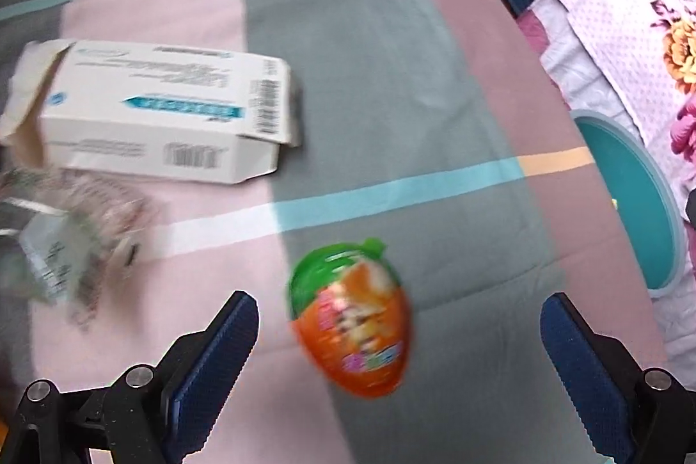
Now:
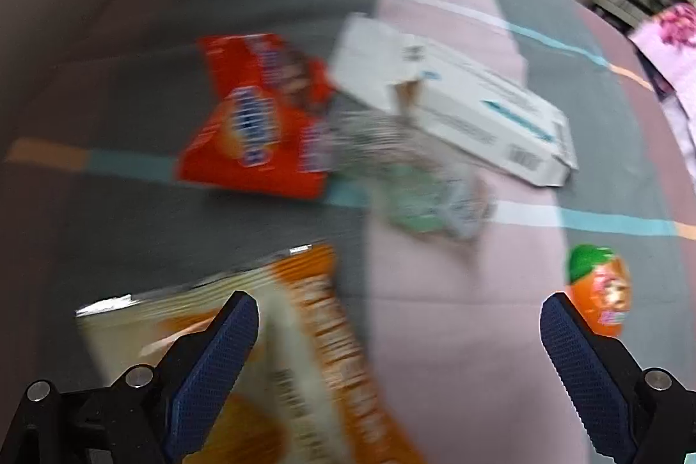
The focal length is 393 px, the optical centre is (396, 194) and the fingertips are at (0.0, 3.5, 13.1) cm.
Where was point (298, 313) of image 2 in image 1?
out of view
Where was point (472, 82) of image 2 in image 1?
[123, 77]
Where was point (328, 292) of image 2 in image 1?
out of view
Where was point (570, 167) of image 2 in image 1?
[276, 142]
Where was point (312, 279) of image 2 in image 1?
out of view
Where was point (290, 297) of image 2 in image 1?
out of view
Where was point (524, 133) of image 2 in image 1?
[186, 122]
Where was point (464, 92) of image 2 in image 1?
[97, 100]
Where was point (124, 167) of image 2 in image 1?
out of view
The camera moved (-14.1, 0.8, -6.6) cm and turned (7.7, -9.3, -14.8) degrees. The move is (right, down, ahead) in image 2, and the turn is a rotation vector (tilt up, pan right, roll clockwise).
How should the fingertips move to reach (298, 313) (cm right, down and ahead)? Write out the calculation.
Match in image 1: out of view, so can't triangulate
Depth by eye ≈ 13.8 cm
Right of the camera ≈ -3.7 cm
Down from the camera ≈ 4.4 cm
From the fingertips = (right, down, depth) − fingertips = (-3.7, 4.4, 13.8) − (0.0, 3.5, 13.1) = (-3.7, 0.9, 0.7) cm
Between the fingers? maybe
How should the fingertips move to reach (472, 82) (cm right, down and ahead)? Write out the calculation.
Match in image 1: (123, 77)
Lens distortion: too large to triangulate
Depth by eye ≈ 24.4 cm
Right of the camera ≈ 4.9 cm
Down from the camera ≈ -7.3 cm
From the fingertips = (right, down, depth) − fingertips = (4.9, -7.3, 24.4) − (0.0, 3.5, 13.1) = (4.9, -10.8, 11.3) cm
Between the fingers? no
